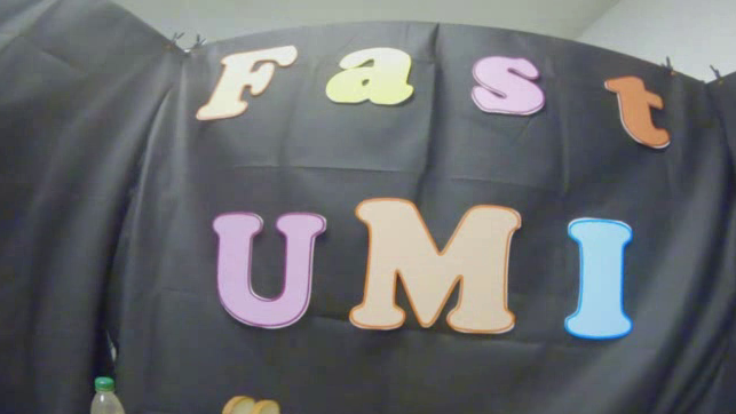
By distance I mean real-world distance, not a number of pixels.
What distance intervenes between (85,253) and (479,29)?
136.4cm

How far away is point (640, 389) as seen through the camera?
0.588 metres

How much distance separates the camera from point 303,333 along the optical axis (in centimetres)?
79.4

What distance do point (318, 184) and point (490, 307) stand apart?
0.511m

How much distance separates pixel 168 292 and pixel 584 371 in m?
1.064

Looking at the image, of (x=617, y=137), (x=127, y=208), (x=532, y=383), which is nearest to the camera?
(x=532, y=383)

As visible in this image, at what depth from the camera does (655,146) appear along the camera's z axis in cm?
79.2

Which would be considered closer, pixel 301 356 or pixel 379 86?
pixel 301 356

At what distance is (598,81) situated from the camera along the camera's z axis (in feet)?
2.907

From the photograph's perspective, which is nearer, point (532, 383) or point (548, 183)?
point (532, 383)

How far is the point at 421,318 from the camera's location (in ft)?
2.494

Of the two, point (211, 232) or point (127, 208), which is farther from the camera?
point (127, 208)

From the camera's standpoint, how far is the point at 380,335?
76.4cm

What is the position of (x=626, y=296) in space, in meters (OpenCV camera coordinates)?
(0.589, 0.196, 0.685)

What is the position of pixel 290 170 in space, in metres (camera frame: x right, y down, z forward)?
(-0.193, -0.110, 0.931)

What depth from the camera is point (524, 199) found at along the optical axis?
0.806 meters

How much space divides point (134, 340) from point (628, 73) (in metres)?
1.716

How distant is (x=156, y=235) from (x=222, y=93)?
53.8cm

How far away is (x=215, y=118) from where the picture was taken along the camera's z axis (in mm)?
1052

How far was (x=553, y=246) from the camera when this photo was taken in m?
0.761

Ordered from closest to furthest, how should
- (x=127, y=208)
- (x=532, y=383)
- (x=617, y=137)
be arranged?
(x=532, y=383) < (x=617, y=137) < (x=127, y=208)

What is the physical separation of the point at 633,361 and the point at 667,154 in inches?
25.07

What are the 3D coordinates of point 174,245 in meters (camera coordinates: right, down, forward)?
(-0.527, 0.090, 0.927)
